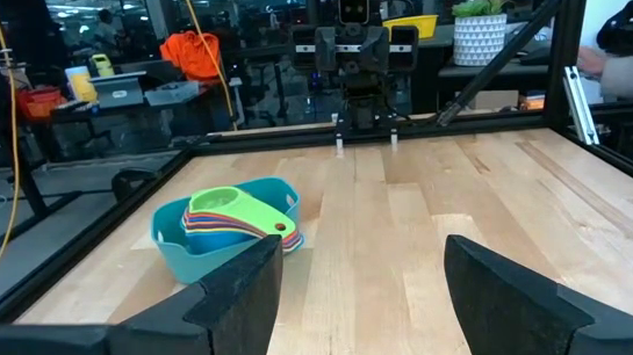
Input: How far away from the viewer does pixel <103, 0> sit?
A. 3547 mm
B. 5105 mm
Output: A
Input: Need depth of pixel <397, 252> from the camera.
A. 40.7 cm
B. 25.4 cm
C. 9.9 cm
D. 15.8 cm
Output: A
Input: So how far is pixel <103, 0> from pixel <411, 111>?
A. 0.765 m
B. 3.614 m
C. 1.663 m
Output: B
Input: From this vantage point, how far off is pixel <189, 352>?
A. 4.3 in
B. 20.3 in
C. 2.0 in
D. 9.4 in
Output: C
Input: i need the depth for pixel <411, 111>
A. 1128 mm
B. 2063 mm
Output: A
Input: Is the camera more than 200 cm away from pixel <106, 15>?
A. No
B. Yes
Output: B
